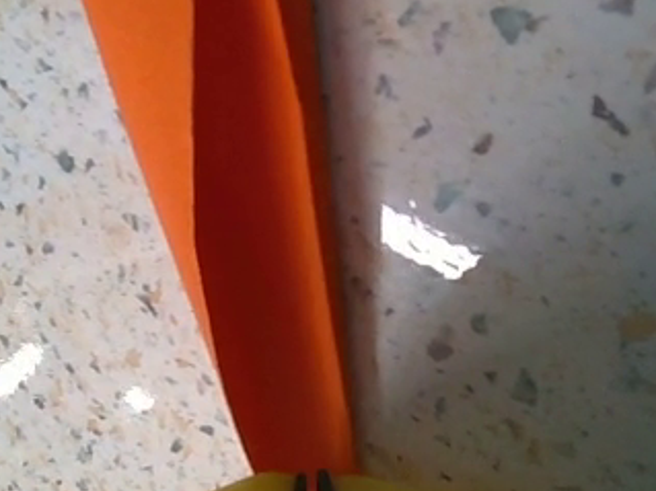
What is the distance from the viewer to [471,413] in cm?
8.7

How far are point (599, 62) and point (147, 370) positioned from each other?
7.8 cm

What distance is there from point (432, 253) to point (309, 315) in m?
0.016

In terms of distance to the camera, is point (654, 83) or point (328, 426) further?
point (328, 426)

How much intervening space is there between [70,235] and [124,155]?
1.9 centimetres

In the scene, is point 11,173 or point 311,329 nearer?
point 311,329

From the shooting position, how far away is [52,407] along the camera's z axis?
0.137 metres

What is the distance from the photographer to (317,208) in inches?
3.43

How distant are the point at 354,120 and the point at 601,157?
26 mm

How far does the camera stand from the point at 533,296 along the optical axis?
0.261ft

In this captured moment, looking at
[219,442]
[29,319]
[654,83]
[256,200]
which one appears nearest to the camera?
[654,83]

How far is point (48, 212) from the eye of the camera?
0.404 feet

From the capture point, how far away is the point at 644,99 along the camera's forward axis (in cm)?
6.8

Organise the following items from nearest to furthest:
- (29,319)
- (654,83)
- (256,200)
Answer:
1. (654,83)
2. (256,200)
3. (29,319)

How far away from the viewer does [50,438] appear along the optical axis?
140 mm

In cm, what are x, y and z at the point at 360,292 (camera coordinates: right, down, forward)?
(0.4, 0.5, 9.2)

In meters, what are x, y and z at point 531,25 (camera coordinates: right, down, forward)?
(0.018, -0.020, 0.072)

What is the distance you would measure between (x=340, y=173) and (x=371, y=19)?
0.017m

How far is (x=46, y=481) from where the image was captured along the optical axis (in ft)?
0.476

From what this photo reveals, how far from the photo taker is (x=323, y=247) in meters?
0.089

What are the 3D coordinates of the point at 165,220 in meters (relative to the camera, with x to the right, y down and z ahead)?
(-0.022, -0.003, 0.106)

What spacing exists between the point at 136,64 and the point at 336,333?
42 millimetres
